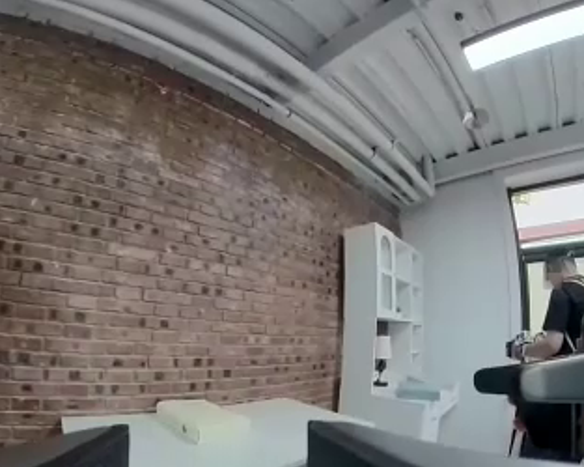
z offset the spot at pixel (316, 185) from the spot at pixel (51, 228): 140.7 cm
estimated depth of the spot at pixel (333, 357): 197.2 cm
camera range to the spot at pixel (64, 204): 90.7 cm
